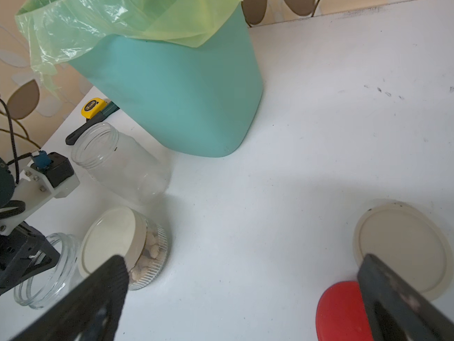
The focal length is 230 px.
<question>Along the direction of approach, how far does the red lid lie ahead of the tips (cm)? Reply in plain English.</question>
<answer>Still 5 centimeters.</answer>
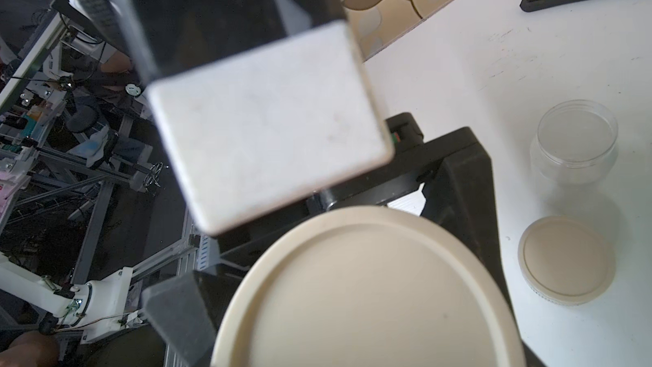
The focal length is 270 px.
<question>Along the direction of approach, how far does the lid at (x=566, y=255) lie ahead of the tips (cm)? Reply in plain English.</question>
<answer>Still 15 centimeters.</answer>
